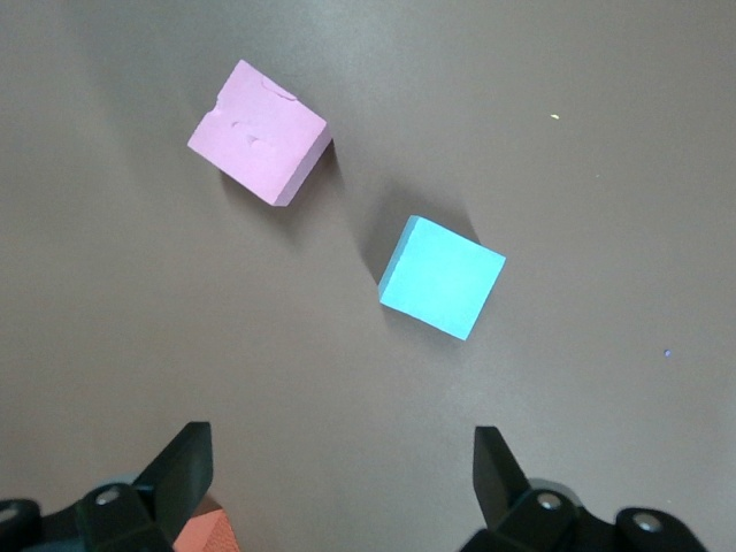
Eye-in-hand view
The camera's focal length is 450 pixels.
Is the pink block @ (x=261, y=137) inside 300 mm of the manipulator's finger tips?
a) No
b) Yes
b)
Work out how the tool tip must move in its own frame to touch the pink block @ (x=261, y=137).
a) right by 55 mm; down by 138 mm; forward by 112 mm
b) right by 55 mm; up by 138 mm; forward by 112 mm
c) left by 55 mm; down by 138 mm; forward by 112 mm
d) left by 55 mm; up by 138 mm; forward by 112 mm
d)
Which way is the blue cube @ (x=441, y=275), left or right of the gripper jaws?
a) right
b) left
a)
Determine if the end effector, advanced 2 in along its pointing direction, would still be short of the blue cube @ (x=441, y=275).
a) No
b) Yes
b)
